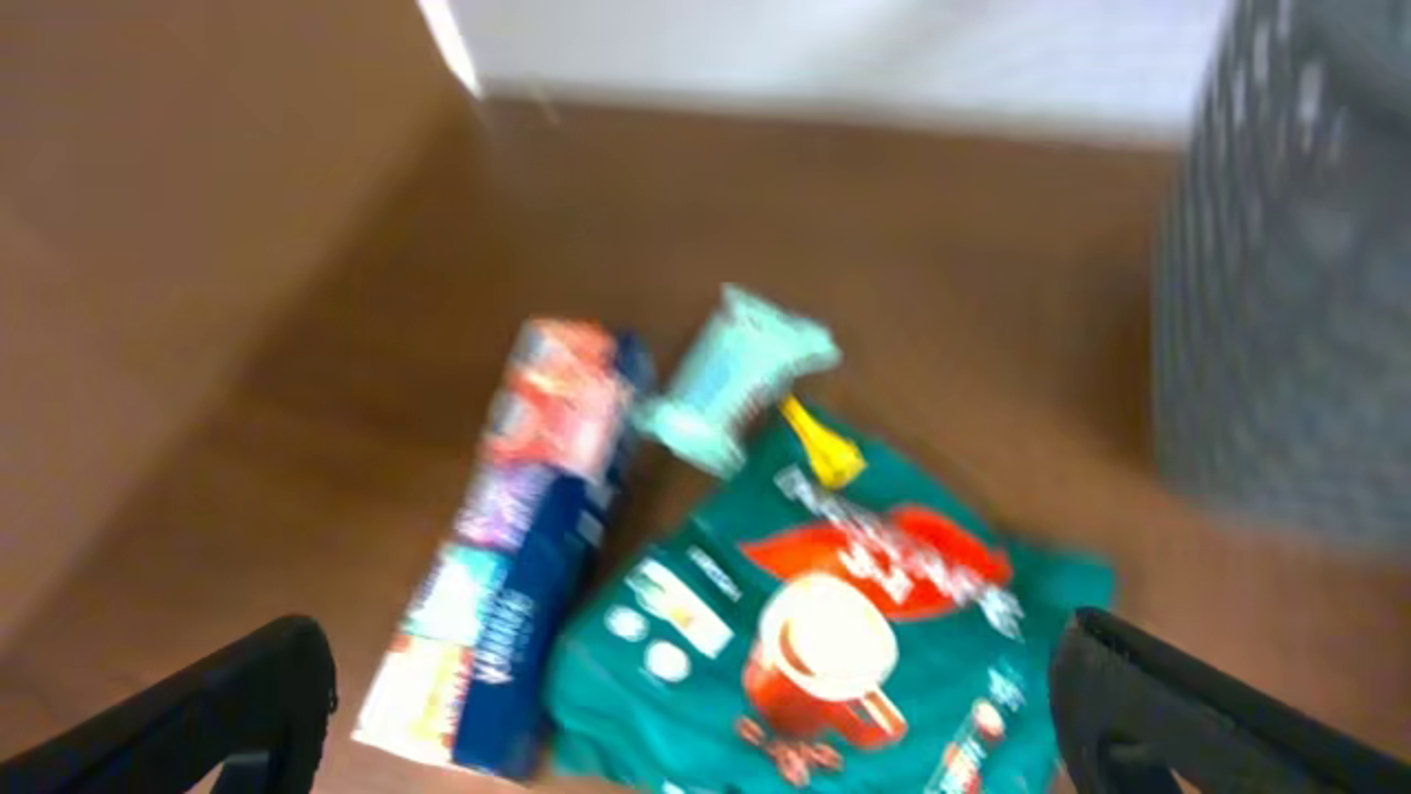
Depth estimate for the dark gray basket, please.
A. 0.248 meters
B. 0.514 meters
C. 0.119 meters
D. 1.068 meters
A.
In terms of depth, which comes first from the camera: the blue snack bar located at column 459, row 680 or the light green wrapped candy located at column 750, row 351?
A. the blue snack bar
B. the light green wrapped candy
A.
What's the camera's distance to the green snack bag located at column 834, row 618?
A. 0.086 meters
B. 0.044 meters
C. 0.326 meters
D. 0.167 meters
C.
